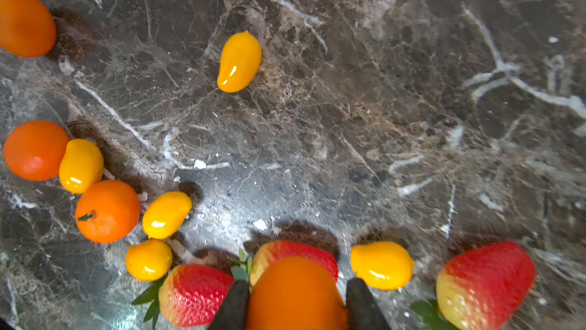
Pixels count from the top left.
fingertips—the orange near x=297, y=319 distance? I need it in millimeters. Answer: 19 millimetres.
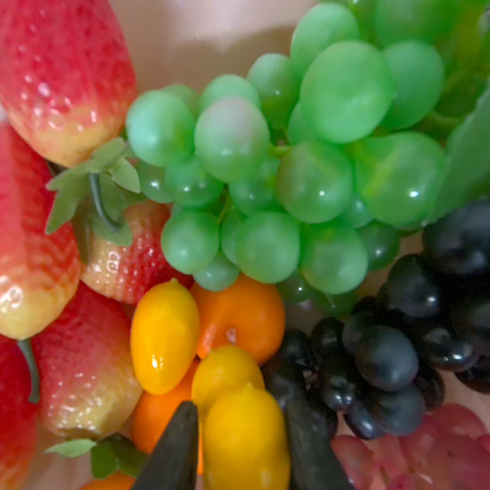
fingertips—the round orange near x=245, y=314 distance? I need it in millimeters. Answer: 34 millimetres.
